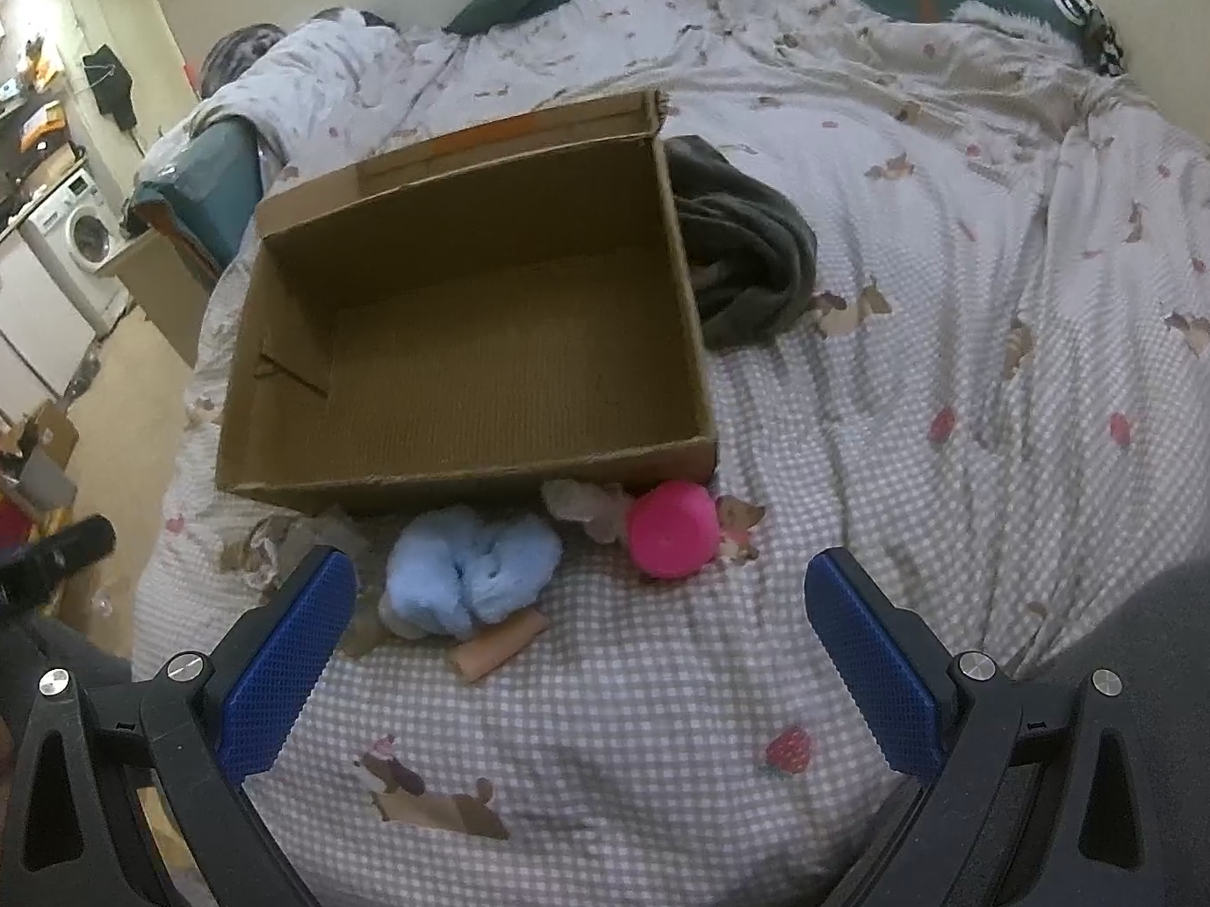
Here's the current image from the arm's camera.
### A cursor meant for the pink soft cup-shaped toy seen at [673, 525] was placed on the fluffy blue toy seen at [457, 572] by mistake. Which direction, as seen in this photo, corrects it: right or left?
Right.

### If a bug swapped left and right in a detector, which object would it wrongly call the left one, the pink soft cup-shaped toy seen at [673, 525] or the fluffy blue toy seen at [457, 572]?
The pink soft cup-shaped toy.

